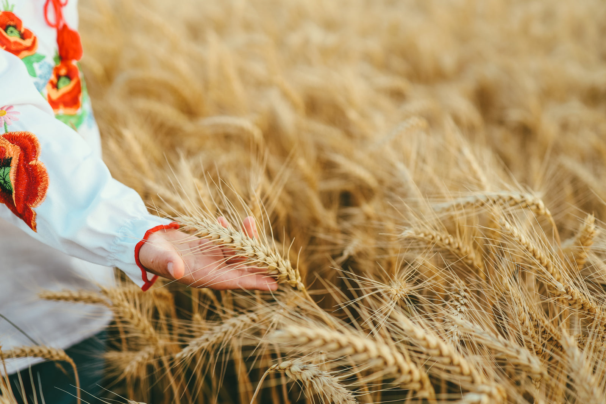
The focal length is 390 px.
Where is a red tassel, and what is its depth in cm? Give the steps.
Location: (69, 43)
Opposite edges: (63, 24), (73, 60)
Size in the image = √((73 - 63)² + (60 - 24)²) = 37 px
Physical size ≈ 4.0 cm
Depth = focal length × physical size / size in the image = 390 × 4.0 / 37 = 42.2 cm
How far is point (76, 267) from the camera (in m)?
0.445
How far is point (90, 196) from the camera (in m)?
0.335
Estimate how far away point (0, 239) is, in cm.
39.4
